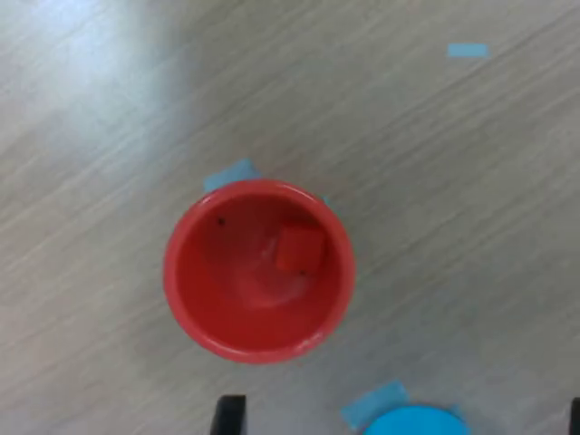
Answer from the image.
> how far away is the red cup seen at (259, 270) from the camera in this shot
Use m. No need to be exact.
0.35
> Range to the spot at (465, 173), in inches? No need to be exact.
14
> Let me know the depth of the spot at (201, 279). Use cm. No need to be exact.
32
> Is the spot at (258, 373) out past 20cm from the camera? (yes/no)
Yes.
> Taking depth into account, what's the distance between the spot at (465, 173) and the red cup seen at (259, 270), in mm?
141
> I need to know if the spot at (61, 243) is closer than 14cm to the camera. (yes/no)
No.
